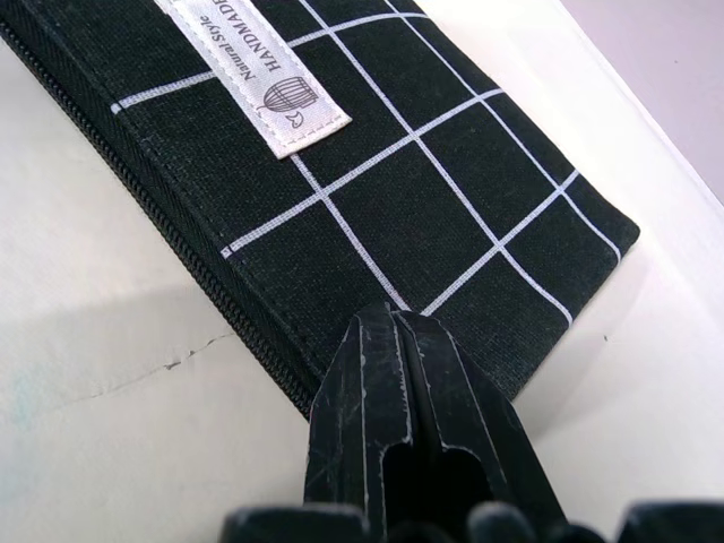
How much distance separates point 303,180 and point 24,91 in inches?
3.02

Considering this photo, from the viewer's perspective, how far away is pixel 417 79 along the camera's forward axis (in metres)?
0.138

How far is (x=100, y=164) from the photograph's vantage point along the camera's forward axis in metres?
0.113

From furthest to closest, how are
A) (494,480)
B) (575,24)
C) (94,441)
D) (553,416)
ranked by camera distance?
1. (575,24)
2. (553,416)
3. (94,441)
4. (494,480)

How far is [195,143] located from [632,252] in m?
0.158

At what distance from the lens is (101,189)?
0.361ft

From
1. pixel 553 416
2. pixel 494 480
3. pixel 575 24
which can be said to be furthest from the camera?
pixel 575 24

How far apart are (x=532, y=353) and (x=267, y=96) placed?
95mm

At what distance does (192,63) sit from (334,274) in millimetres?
63

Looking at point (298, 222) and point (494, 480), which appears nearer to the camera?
point (494, 480)

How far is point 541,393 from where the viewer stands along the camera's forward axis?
13.0cm

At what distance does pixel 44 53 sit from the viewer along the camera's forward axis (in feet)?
0.335

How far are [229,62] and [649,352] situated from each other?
0.158 m

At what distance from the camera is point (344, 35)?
0.132 m

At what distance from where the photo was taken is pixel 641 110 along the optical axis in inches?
8.23

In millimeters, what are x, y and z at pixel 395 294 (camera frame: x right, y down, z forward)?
(9, 6, 107)

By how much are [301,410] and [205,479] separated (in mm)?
24

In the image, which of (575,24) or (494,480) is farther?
(575,24)

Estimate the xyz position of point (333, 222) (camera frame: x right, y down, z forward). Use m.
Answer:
(-0.006, -0.012, 0.108)

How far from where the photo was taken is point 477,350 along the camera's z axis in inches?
4.36

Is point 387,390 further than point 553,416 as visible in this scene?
No

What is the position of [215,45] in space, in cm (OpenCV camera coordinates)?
(-3.6, -5.8, 11.3)

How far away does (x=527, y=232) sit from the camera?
0.435 feet
